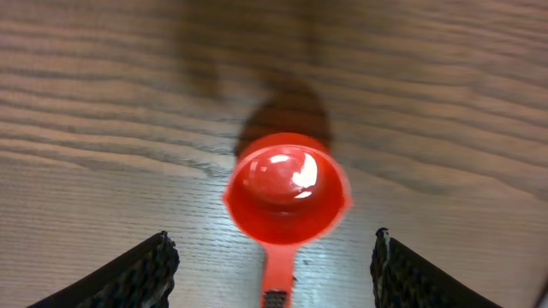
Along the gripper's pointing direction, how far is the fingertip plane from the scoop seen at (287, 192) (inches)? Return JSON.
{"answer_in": 3.0}
